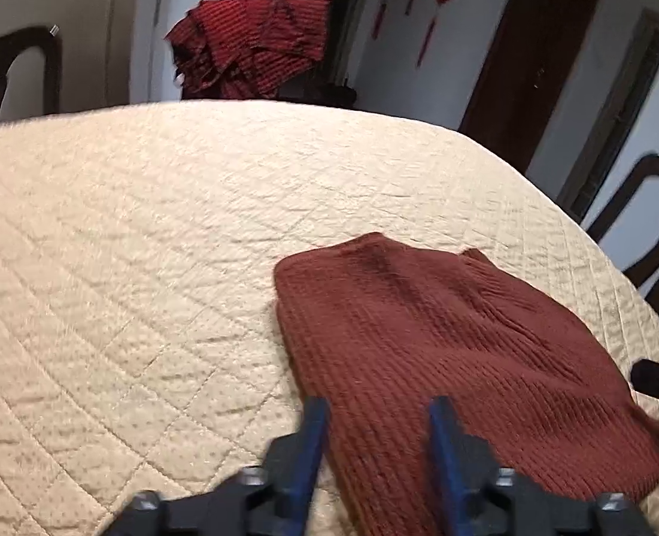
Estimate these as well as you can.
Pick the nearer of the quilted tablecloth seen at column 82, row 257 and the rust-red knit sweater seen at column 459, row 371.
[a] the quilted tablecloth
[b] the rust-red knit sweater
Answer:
b
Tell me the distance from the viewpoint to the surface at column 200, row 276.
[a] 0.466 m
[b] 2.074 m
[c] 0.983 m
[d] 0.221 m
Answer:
d
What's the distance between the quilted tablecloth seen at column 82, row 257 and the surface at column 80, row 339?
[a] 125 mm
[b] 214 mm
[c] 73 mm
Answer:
c
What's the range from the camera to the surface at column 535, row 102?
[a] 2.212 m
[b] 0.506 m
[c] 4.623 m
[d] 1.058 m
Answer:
a
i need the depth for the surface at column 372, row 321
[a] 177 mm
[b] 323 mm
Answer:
a
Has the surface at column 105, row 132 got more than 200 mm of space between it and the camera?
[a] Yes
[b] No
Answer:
a
